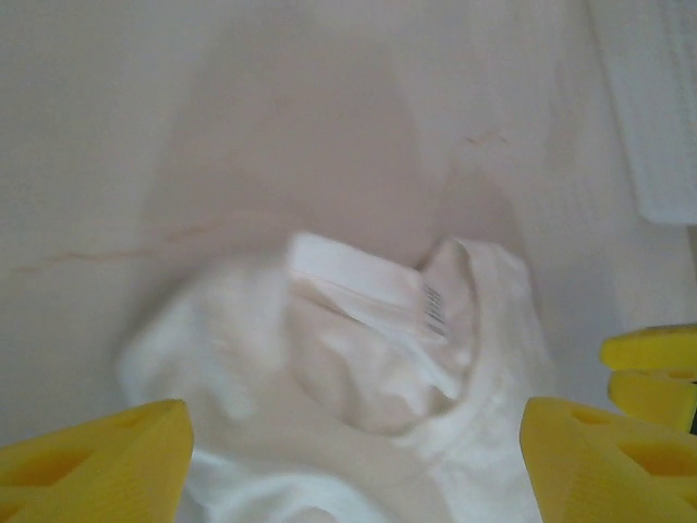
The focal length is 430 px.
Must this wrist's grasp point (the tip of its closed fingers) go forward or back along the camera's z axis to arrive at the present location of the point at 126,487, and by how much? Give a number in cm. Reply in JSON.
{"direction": "back", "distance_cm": 2.3}

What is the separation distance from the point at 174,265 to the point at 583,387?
1.061 feet

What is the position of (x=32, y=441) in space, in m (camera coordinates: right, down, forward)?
(-0.054, 0.031, 0.073)

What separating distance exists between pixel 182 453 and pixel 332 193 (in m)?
0.146

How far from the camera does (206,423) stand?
0.133m

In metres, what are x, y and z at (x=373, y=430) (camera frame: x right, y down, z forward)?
(0.010, 0.068, 0.171)

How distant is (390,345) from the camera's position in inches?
7.43

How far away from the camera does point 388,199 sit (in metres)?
0.235

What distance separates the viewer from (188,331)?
14.8 centimetres

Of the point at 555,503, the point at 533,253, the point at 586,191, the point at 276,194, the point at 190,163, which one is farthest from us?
the point at 586,191

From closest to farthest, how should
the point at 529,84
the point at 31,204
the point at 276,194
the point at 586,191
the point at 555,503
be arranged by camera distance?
the point at 555,503
the point at 31,204
the point at 276,194
the point at 529,84
the point at 586,191

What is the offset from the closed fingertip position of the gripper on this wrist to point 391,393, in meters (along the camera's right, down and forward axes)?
(0.017, 0.023, 0.094)

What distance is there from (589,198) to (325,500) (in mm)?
353

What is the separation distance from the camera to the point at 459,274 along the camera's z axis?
0.259 meters

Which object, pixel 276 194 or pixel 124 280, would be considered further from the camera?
pixel 276 194

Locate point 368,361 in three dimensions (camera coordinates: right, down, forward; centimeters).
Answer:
(0.8, 4.3, 18.3)

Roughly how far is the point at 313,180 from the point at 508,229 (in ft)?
0.530

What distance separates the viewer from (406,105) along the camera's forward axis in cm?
25.4

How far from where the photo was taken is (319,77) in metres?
0.218

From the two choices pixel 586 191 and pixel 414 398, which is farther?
pixel 586 191

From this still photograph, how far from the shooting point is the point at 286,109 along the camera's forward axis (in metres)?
0.203

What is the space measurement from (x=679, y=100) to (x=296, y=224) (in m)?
0.397

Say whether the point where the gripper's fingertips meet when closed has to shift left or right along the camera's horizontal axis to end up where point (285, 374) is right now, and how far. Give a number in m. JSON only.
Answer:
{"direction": "left", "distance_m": 0.024}

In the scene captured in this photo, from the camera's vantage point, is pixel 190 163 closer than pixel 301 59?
Yes

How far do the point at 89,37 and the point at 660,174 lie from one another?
479 millimetres

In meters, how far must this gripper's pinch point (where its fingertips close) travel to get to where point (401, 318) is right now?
0.095

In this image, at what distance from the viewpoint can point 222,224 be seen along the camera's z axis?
0.177 meters
